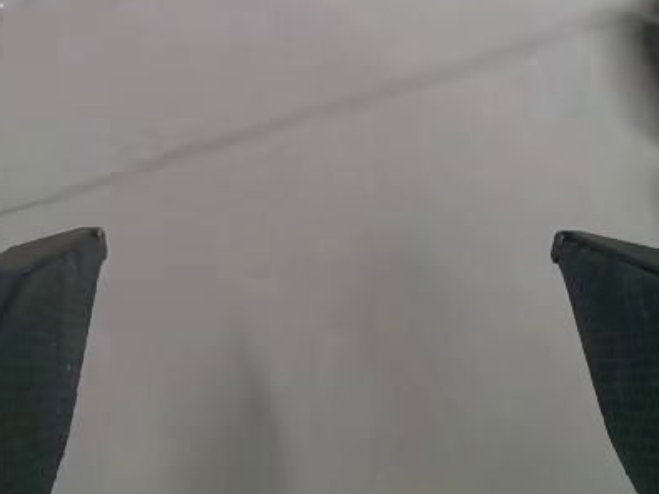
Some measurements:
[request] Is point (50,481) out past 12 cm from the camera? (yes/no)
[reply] no
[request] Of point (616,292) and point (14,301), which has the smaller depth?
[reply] point (14,301)
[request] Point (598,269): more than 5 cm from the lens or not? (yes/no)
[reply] yes
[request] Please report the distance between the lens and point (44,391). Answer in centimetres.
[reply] 7.6 cm
